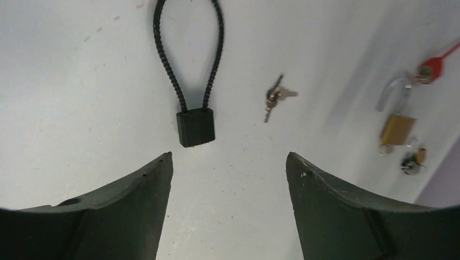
Question: Are my finger tips less than 70 centimeters off from the brass padlock at (x=397, y=129)?
Answer: Yep

Question: Which way to the red tag at (x=431, y=66) from the tool tip, left or right?
Answer: Right

Question: How far is it, along the gripper's heading, from the fingertips to the red tag at (x=431, y=66)?
Answer: 22.9 centimeters

